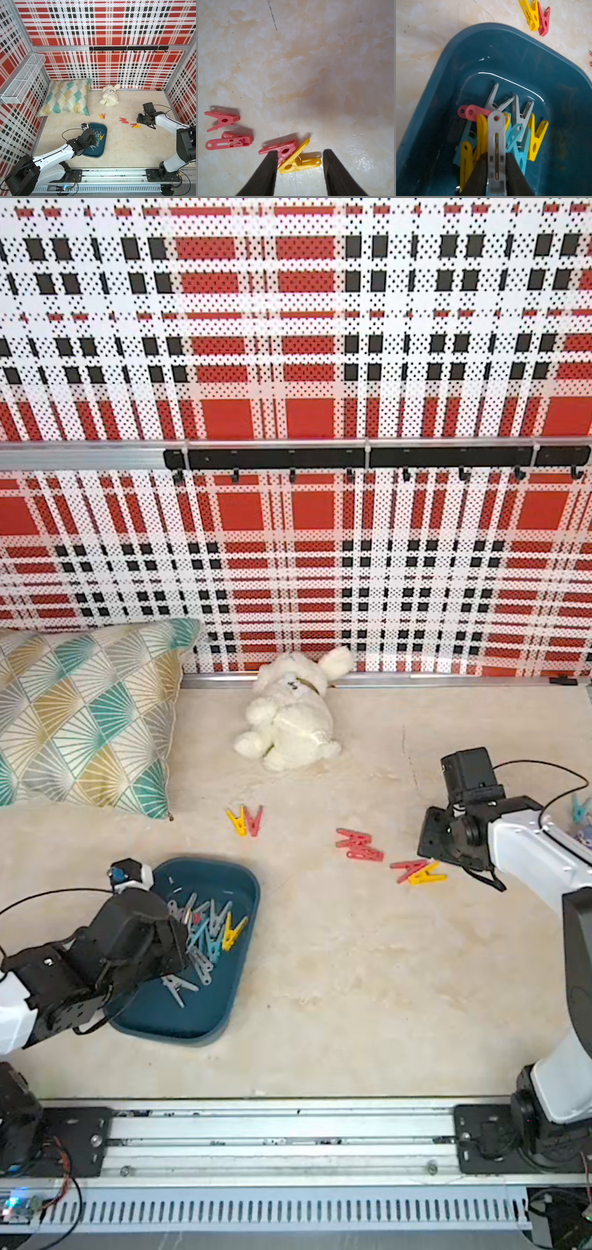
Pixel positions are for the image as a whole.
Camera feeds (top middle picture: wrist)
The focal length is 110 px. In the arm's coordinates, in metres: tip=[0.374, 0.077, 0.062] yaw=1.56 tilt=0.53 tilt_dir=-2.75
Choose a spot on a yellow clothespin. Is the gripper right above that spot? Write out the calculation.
Yellow clothespin: pixel (299, 162)
Where the gripper would land: (311, 138)
Error right in the picture ≈ -0.016 m
Error up in the picture ≈ -0.028 m
Picture right, in the arm's axes = (cos(yaw), sin(yaw)) = (cos(1.56), sin(1.56)) = (0.011, 1.000)
Picture up, in the arm's axes = (-sin(yaw), cos(yaw)) = (-1.000, 0.011)
Move = error right × picture right + error up × picture up = -0.016 × (0.011, 1.000) + (-0.028) × (-1.000, 0.011) = (0.028, -0.016) m
New position = tip + move = (0.374, 0.077) + (0.028, -0.016) = (0.402, 0.061) m
Length of the move = √(0.028² + (-0.016)²) = 0.032 m
Lined up (within 0.02 m)? 0.032 ≥ 0.02, so no
